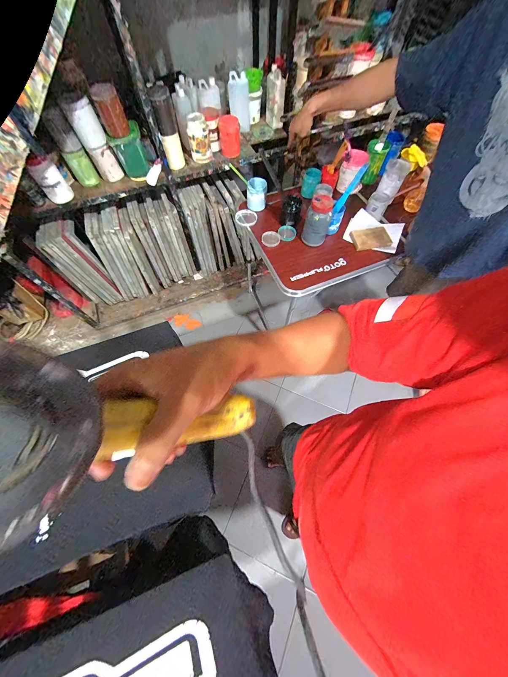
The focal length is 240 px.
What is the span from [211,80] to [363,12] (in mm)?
1108

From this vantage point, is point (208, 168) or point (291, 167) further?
point (291, 167)

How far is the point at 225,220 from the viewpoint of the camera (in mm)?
1349

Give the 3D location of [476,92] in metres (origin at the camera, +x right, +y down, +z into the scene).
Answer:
(0.552, -0.611, 0.595)

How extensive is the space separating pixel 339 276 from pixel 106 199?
110.2 cm

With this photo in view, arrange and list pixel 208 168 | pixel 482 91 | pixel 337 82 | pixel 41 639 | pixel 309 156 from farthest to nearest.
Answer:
pixel 309 156, pixel 208 168, pixel 337 82, pixel 482 91, pixel 41 639

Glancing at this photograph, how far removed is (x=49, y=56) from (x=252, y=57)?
4.371 feet

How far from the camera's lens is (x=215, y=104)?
3.696 feet

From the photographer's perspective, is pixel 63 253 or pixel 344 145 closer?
pixel 344 145

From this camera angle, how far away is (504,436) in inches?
5.97

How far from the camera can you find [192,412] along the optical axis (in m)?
0.152

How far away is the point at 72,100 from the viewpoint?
851 mm

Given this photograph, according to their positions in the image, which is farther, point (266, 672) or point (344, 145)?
point (344, 145)

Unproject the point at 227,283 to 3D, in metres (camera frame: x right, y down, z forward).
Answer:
(-0.187, -0.387, 1.674)

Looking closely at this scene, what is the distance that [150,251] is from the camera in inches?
53.26

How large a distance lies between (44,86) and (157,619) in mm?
1228

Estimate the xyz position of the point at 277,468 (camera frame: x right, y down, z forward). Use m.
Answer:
(0.122, 0.682, 1.253)

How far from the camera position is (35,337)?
1.461 metres

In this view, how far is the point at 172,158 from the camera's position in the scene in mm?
1082

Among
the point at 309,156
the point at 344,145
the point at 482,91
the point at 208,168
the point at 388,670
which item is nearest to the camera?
the point at 388,670

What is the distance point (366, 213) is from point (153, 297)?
1280 mm

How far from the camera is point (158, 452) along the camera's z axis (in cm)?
13.6

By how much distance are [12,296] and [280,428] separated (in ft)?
5.247
